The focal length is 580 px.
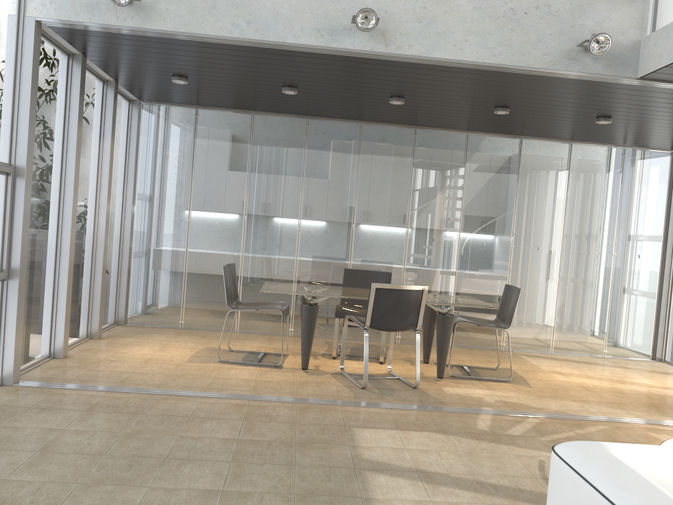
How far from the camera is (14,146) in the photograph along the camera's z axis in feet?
13.9

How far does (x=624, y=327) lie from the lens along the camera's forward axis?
7447 mm

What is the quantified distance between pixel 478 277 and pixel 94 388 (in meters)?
4.70

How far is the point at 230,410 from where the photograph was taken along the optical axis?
4144mm

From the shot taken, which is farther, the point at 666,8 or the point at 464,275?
the point at 464,275

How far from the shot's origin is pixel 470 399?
195 inches

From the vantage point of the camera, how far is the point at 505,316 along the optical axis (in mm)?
5990

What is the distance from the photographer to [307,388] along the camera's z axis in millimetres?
4870

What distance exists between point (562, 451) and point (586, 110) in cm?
466

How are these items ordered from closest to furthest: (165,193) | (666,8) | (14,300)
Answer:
(14,300) → (666,8) → (165,193)

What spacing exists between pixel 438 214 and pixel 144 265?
365cm

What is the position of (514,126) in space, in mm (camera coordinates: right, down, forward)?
(2039, -1444, 6685)

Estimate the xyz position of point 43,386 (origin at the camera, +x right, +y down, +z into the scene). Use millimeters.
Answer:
(-2176, 994, 4332)

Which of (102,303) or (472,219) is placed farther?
(472,219)

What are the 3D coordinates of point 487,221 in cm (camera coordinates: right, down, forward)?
(189, -39, 729)

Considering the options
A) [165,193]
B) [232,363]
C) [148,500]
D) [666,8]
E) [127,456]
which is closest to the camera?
[148,500]

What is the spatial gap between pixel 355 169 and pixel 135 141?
2667 mm

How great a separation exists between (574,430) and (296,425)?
6.81ft

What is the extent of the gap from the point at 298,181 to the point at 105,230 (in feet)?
7.48

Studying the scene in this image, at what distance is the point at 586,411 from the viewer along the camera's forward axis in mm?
4872

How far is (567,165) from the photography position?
7.36 meters

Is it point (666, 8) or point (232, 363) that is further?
point (232, 363)

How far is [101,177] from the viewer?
607cm
